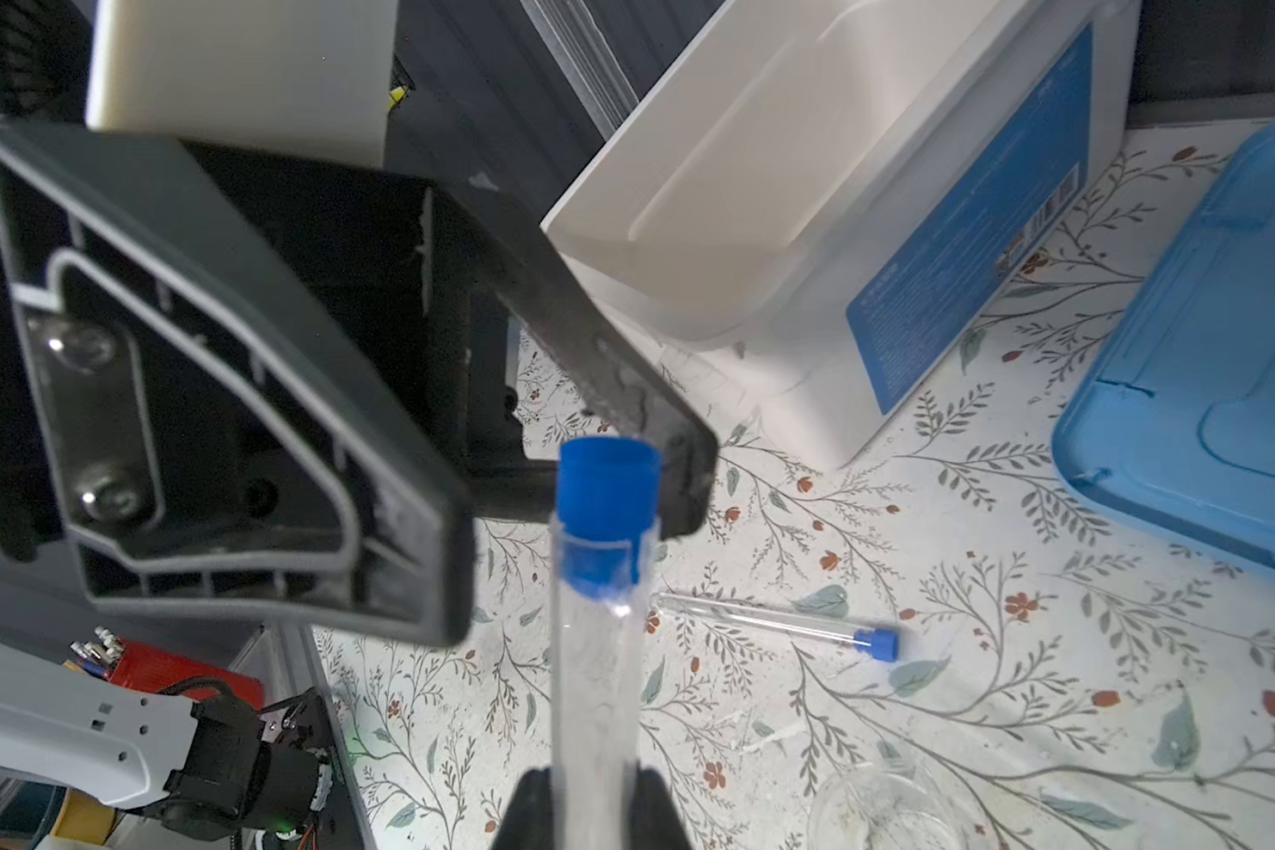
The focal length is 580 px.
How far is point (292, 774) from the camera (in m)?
0.51
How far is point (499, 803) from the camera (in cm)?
41.3
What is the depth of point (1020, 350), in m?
0.35
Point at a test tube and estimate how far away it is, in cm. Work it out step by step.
Location: (591, 771)
Edge pixels: (551, 701), (637, 706)
Apparent span = sqrt((637 - 551)^2 + (706 - 701)^2) = 86 px
Real span ≈ 1.2 cm
Depth = focal length * real span / apparent span = 580 * 1.2 / 86 = 8.1 cm
